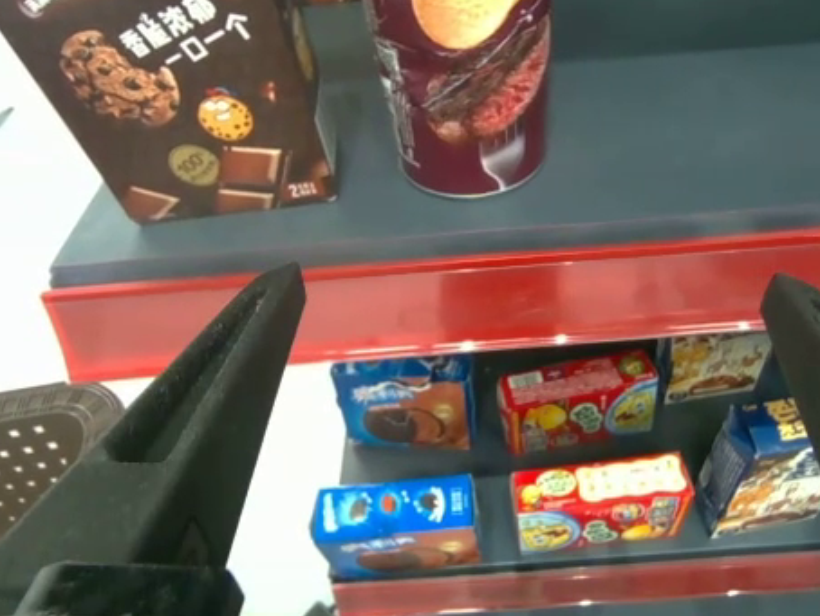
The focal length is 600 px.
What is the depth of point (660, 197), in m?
0.245
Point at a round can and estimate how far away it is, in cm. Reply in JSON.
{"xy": [459, 38], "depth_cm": 20.1}
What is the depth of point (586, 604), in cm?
57.7
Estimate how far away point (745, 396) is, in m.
0.660
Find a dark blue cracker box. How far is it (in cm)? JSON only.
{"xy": [391, 530], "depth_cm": 49.3}
